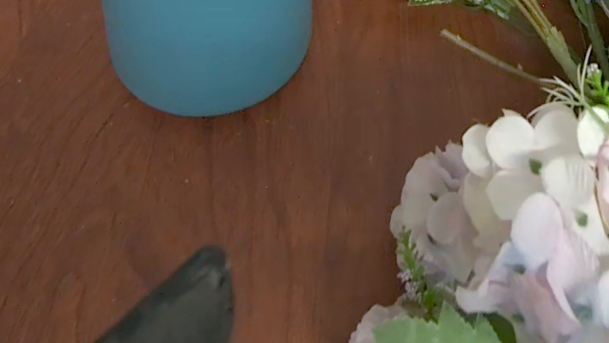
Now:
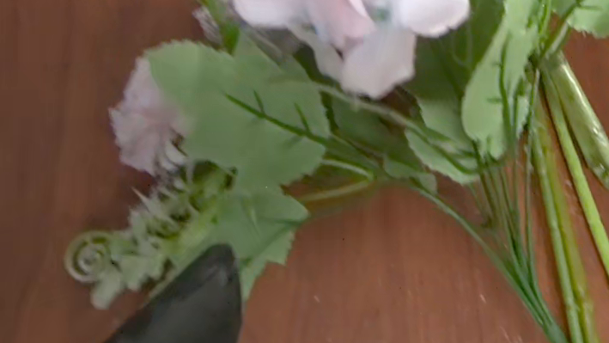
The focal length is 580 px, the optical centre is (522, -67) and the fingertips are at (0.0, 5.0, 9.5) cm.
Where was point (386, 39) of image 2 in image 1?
[591, 338]
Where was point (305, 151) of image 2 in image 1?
out of view
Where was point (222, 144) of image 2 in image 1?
out of view
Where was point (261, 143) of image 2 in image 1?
out of view
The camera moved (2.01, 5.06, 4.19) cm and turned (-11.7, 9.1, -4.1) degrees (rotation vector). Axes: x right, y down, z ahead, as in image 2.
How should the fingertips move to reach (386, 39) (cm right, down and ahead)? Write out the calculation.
In image 1: (591, 338)
Lens distortion: small, but non-square pixels can throw off triangulation
Depth by eye ≈ 15.2 cm
Right of the camera ≈ -3.6 cm
Down from the camera ≈ 2.6 cm
Offset = (right, down, depth) - fingertips = (-3.6, 2.6, 15.2) - (0.0, 5.0, 9.5) = (-3.6, -2.4, 5.7) cm
Between the fingers? no
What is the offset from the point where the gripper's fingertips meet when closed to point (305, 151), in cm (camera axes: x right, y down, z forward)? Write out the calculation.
In image 1: out of view, so can't triangulate
Depth by eye ≈ 20.7 cm
Right of the camera ≈ -7.7 cm
Down from the camera ≈ 7.3 cm
Offset = (right, down, depth) - fingertips = (-7.7, 7.3, 20.7) - (0.0, 5.0, 9.5) = (-7.7, 2.3, 11.2) cm
Between the fingers? no
